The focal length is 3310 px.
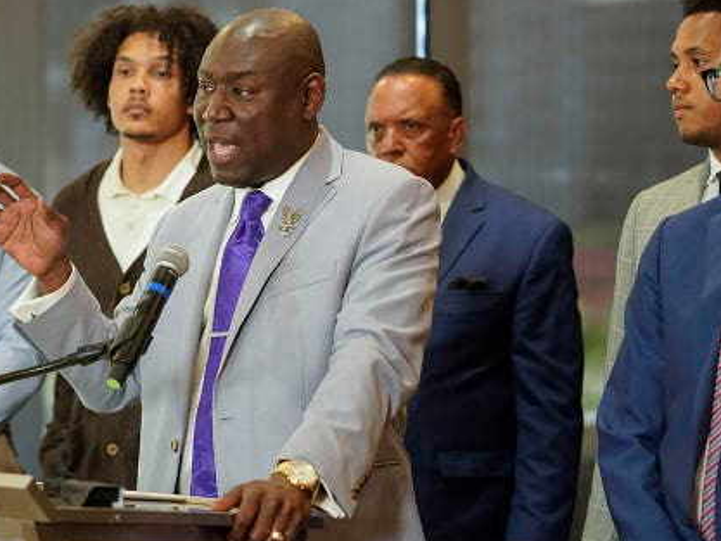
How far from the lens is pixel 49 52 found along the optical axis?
524 inches

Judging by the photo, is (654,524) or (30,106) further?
(30,106)

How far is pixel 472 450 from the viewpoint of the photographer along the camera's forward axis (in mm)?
8717

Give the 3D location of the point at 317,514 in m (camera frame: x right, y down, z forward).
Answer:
(-0.07, 0.40, 5.37)

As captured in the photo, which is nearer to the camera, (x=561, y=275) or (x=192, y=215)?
(x=192, y=215)

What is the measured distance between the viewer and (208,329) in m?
6.19

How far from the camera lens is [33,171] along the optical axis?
13.5 meters

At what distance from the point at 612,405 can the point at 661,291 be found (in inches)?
9.8

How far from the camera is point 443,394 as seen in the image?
28.3 ft

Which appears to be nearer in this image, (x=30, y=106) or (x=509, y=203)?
(x=509, y=203)

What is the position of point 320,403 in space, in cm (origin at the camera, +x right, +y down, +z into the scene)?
(-7, 22, 555)

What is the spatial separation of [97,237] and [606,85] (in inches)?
90.1

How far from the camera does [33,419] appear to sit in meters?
13.6

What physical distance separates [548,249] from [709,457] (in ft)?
9.10

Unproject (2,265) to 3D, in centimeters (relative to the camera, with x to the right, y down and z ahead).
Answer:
(-102, -1, 945)

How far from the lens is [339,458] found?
17.6 ft

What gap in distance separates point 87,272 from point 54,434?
520 mm

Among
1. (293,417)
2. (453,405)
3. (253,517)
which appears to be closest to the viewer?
(253,517)

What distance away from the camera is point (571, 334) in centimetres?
868

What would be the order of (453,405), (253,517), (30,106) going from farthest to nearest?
(30,106) > (453,405) > (253,517)

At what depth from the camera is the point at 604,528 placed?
7.26m

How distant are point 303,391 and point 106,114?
448cm

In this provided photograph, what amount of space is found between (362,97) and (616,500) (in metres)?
5.99
